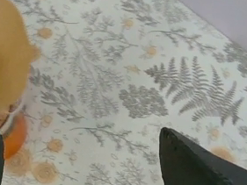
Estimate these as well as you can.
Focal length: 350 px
Prompt: In this picture, how far from the camera is the surface at x=155, y=86 (cm)? Number only.
Response: 52.9

Prompt: I'd like the distance from the camera to the surface at x=111, y=137. Measure in cm. Number only.
Response: 48.8

Prompt: What's the distance from my viewpoint to the surface at x=185, y=123 (cm)? Number only.
Response: 52.1

Prompt: Tell me which of the surface at x=97, y=142 and the surface at x=210, y=45 sits nearer to the lens.
Response: surface at x=97, y=142

